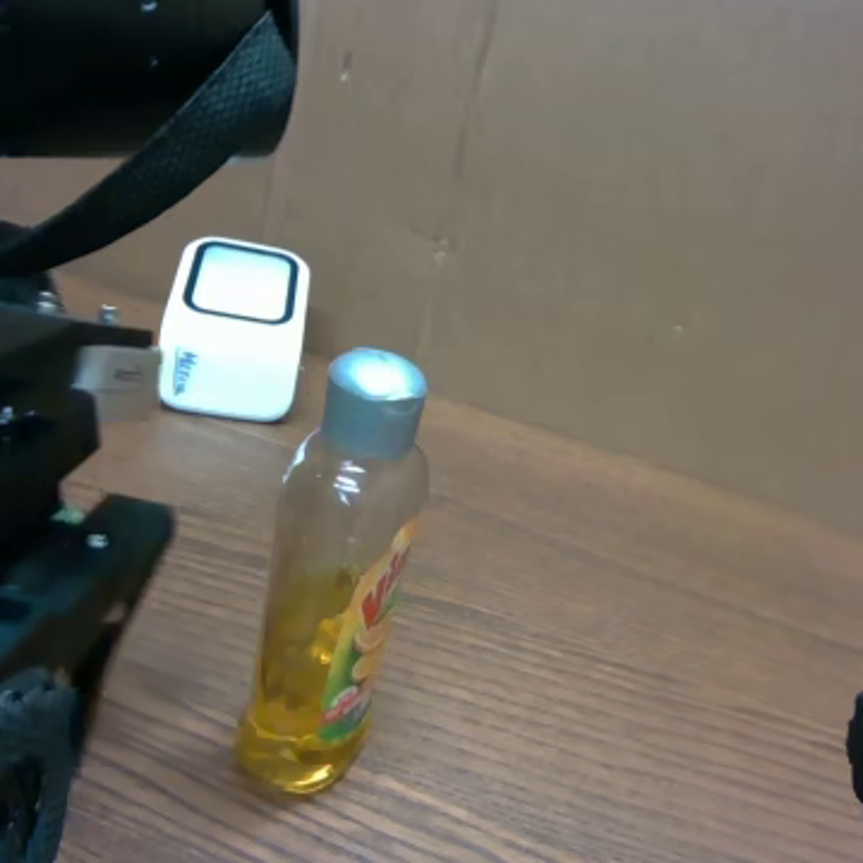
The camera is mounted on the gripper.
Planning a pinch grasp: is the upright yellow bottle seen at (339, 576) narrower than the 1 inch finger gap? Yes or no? no
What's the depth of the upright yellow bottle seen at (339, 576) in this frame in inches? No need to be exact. Roughly 10 inches from the viewpoint.
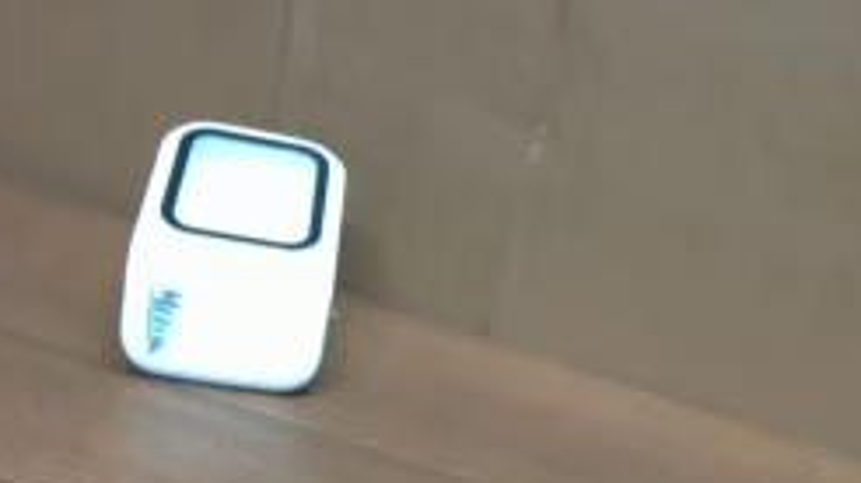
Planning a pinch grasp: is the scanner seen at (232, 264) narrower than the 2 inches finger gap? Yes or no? no
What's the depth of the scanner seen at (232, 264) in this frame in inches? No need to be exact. Roughly 20 inches from the viewpoint.
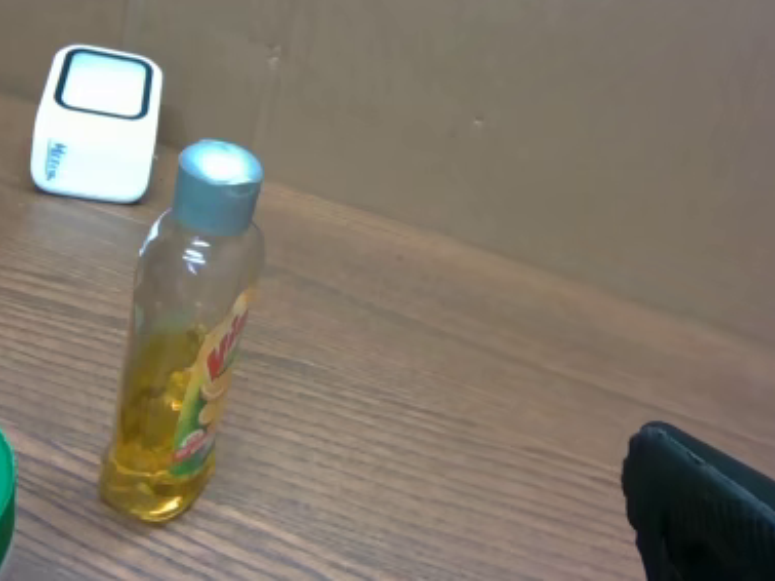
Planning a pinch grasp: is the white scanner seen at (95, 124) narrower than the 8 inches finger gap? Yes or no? yes
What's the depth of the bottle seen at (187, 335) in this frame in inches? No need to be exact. Roughly 10 inches from the viewpoint.
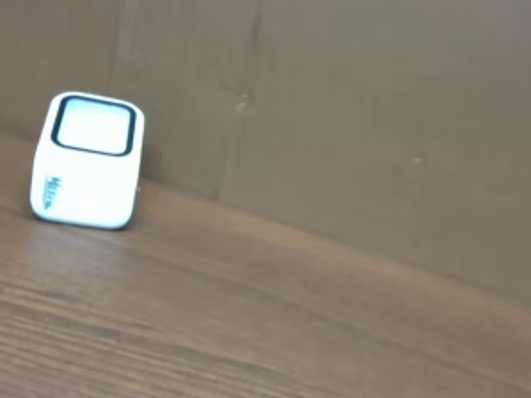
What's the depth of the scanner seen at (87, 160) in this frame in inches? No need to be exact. Roughly 20 inches from the viewpoint.
